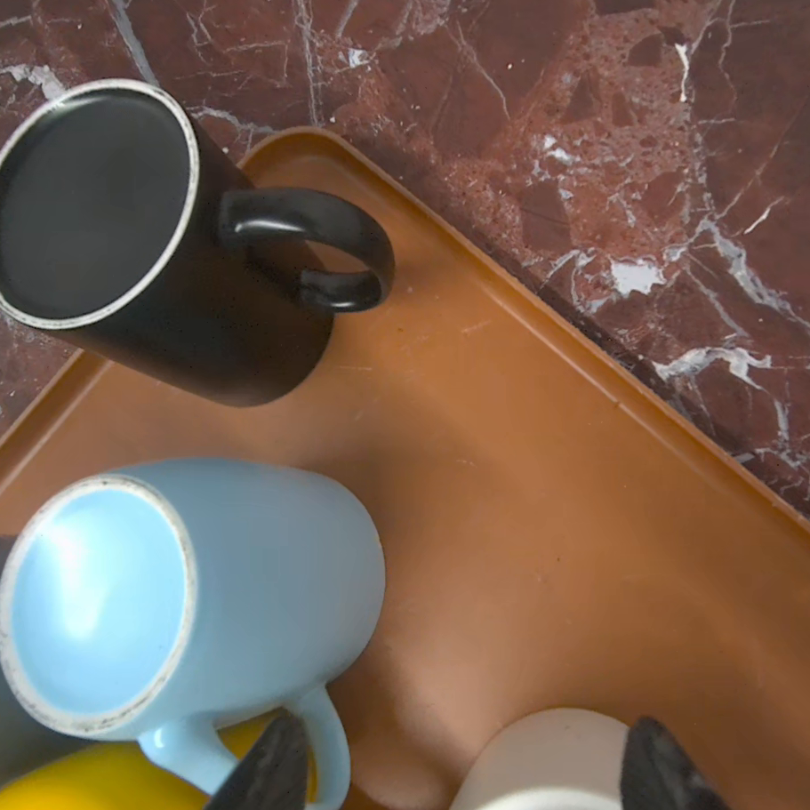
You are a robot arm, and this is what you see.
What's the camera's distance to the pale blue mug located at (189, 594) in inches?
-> 6 inches.
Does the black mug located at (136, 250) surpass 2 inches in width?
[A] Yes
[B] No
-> [A]
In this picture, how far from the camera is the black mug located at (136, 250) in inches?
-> 7 inches.
